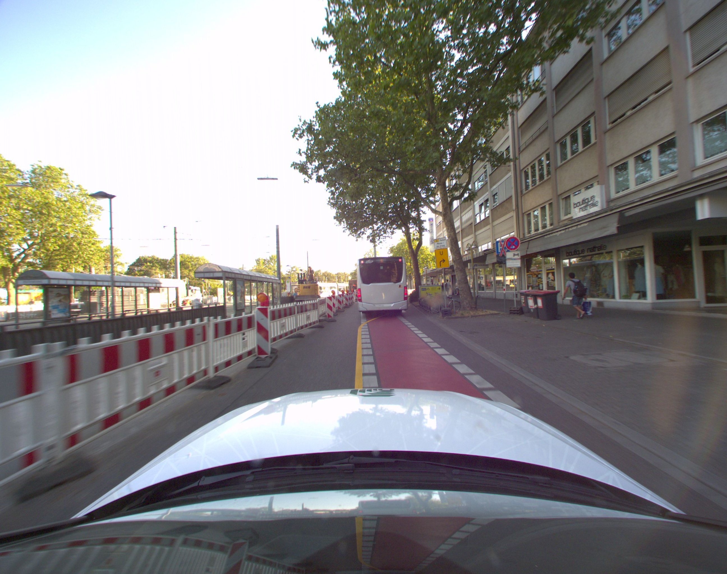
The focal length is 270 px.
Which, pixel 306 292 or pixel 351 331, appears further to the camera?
pixel 306 292

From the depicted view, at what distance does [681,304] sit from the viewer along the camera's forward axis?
381 inches

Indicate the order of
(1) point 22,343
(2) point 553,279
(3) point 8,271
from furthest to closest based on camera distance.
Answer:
(3) point 8,271 → (2) point 553,279 → (1) point 22,343

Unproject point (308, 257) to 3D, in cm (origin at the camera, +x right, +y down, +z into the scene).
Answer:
(-1037, -477, 4656)

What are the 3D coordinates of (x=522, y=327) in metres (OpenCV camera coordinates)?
(5.08, 1.36, 8.97)

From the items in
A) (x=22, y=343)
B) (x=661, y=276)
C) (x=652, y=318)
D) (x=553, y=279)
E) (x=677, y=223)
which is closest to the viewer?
(x=22, y=343)

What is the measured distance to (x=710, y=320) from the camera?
7.46 metres

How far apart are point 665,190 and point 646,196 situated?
0.47 m

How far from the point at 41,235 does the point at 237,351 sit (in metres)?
48.0

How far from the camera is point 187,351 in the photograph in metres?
3.97

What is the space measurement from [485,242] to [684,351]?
64.8ft

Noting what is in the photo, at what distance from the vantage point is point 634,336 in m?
6.51

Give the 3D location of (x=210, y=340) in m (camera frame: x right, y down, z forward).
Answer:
(-2.63, 0.90, 4.51)

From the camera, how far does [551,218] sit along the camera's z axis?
15.7 m

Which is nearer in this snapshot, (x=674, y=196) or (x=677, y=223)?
(x=674, y=196)

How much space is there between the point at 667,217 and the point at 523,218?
8.88 m

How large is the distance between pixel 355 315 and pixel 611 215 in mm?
11671

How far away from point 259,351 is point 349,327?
16.7ft

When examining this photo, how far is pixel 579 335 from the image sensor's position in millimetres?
7300

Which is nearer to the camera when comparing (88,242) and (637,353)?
(637,353)

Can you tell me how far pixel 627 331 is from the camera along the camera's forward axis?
22.9ft

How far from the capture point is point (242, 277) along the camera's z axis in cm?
1755

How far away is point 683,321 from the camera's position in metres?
7.51
